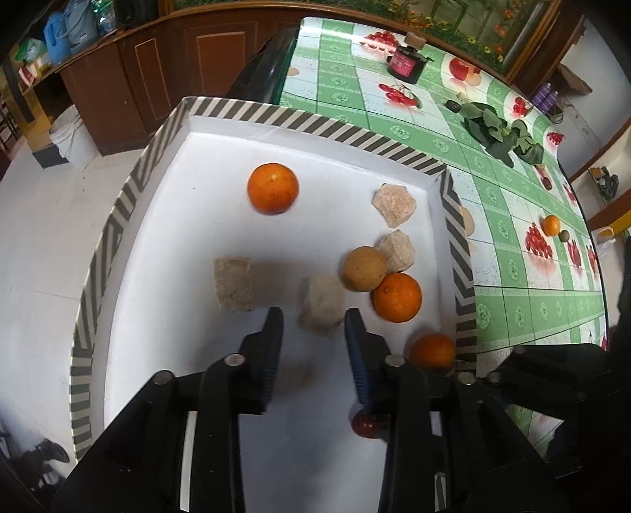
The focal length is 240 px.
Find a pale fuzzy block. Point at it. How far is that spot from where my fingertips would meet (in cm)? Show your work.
Where the fingertips would meet: at (312, 321), depth ≈ 13.1 cm
Pale fuzzy block: at (233, 273), depth ≈ 11.2 cm
Forward = object depth − fingertip depth = 11.2 − 13.1 = -1.9 cm
Right of the fingertips ≈ -3.8 cm
Down from the fingertips ≈ -2.7 cm
Distance = √(forward² + right² + down²) = √((-1.9)² + (-3.8)² + (-2.7)²) = 5.0 cm
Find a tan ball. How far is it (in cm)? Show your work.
Position in the image: (364, 271)
Edge pixels: (364, 246), (364, 291)
Size in pixels = 291 − 246 = 45 px
True size ≈ 2.7 cm
Depth = focal length × true size ÷ size in pixels = 240 × 2.7 ÷ 45 = 14.4 cm
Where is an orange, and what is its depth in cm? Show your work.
Position in the image: (272, 184)
Edge pixels: (247, 188), (298, 188)
Size in pixels = 298 − 247 = 51 px
True size ≈ 3.2 cm
Depth = focal length × true size ÷ size in pixels = 240 × 3.2 ÷ 51 = 15.1 cm
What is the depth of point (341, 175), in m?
0.186
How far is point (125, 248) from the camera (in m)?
0.115
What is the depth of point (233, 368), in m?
0.072
